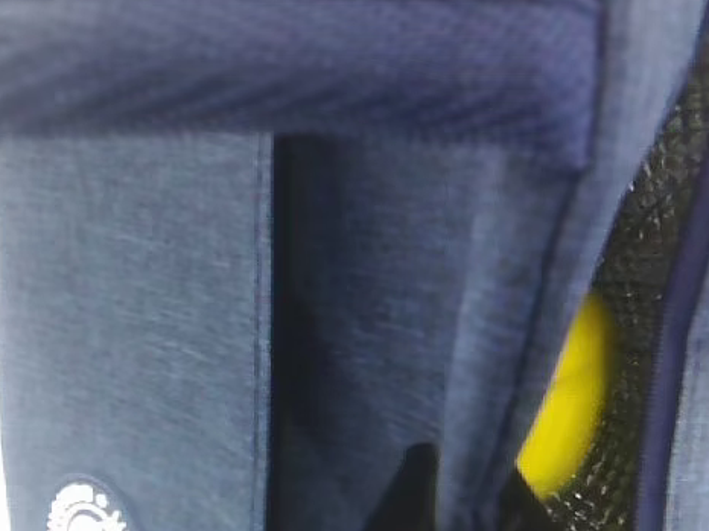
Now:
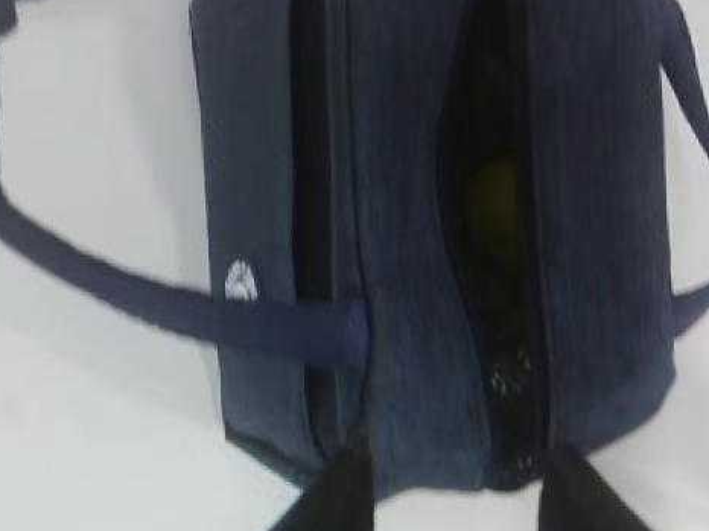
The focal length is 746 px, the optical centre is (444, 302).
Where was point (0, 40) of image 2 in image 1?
out of view
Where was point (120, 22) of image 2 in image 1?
out of view
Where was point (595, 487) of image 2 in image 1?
on the gripper
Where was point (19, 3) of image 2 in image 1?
out of view
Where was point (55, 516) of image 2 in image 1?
out of view
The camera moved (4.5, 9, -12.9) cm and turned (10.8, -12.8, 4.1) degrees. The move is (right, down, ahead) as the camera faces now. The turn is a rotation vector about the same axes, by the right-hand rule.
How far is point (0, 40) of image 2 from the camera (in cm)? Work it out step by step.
Same point in image 1: out of view, so can't triangulate
Depth by eye ~ 33.8 cm
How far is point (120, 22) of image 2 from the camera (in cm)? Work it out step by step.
Same point in image 1: out of view, so can't triangulate
Depth by eye ~ 35.5 cm
